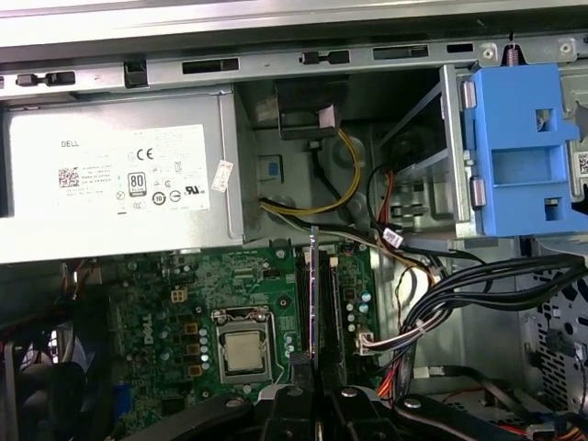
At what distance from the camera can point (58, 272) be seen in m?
0.252

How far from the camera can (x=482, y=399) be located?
31.7cm

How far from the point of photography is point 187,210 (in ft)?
0.594

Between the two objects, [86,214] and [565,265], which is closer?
[86,214]

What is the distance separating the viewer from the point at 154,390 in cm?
31.8

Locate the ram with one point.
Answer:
[312, 294]

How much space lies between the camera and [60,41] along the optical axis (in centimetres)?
16.2

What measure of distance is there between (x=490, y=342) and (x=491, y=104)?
0.254 metres

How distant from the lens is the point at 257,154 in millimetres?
334

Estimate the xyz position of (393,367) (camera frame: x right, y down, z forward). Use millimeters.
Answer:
(75, 107, 270)

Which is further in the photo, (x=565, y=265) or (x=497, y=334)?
(x=497, y=334)

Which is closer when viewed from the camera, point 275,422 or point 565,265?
point 275,422

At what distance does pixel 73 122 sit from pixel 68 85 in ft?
0.058

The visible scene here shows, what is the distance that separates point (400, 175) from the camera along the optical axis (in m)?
0.277

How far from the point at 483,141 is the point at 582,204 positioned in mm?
61

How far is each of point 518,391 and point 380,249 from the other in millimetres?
180

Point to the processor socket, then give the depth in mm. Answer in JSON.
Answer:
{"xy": [243, 351], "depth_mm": 314}

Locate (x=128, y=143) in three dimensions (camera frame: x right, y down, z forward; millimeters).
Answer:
(-82, -40, 181)

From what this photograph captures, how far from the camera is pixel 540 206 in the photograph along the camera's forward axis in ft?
0.555
